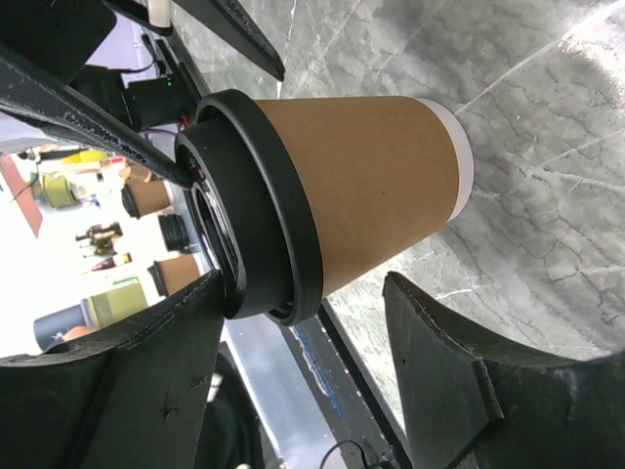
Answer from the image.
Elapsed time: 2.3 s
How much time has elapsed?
The elapsed time is 2.3 s.

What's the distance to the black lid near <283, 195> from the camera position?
Approximately 106 mm

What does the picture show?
A close view of a brown, black-lidded cup near black gripper fingers, with a grey veined surface behind it.

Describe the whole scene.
A brown cup with a black lid sits on a grey marble-patterned surface, close to the black fingers of a gripper. To the left, a pale area holds several more cups and other small items. Dark equipment and cables are also visible around the edges.

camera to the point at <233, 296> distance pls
Approximately 130 mm

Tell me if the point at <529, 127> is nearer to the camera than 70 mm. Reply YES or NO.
NO

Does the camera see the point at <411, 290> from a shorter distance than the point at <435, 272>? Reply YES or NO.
YES

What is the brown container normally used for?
Holding hot drinks

